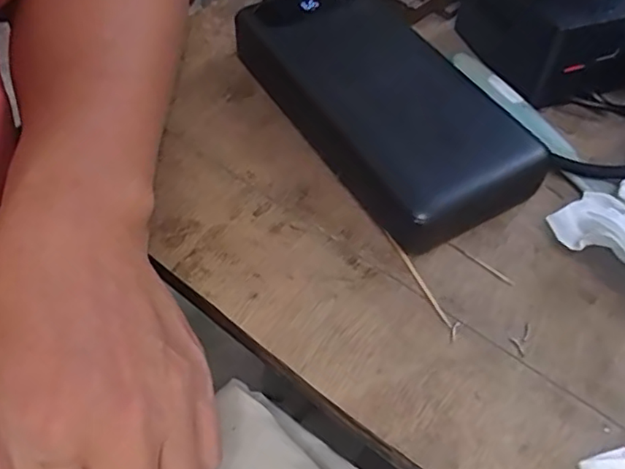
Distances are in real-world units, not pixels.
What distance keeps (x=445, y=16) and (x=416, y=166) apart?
140 millimetres

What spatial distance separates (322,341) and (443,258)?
2.44 inches

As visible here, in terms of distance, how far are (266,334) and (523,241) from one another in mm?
113

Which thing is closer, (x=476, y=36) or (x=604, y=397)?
(x=604, y=397)

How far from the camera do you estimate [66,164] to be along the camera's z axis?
0.20 m

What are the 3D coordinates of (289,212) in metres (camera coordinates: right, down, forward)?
(-0.010, -0.009, 0.249)

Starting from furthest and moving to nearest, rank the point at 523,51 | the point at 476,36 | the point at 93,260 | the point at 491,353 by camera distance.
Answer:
the point at 476,36 > the point at 523,51 > the point at 491,353 > the point at 93,260

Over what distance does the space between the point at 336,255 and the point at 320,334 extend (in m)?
0.04

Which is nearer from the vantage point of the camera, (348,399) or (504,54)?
(348,399)

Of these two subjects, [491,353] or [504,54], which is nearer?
[491,353]

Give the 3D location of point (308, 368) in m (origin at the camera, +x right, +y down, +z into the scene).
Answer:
(-0.002, 0.048, 0.207)

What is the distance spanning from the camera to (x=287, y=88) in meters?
0.27

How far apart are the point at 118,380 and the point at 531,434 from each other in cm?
13.4

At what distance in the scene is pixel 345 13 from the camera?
29.6cm

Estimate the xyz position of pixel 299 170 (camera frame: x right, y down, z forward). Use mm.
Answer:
(-6, -29, 261)

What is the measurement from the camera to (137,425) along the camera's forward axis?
0.551 ft

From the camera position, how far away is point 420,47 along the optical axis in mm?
280

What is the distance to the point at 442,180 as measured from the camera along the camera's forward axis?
22.7cm

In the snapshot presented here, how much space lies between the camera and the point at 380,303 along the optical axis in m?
0.22

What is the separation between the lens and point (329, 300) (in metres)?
0.22

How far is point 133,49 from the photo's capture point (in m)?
0.25

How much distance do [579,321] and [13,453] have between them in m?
0.19

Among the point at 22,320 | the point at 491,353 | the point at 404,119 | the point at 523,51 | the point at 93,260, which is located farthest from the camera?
the point at 523,51
